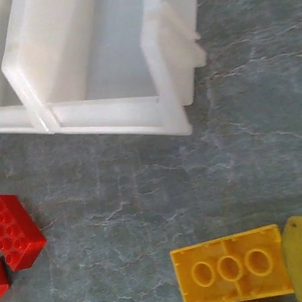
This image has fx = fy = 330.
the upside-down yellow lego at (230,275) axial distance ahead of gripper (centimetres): 5.3
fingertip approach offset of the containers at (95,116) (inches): 5.5
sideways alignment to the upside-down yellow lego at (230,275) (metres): right: 0.063
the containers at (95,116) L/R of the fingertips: left
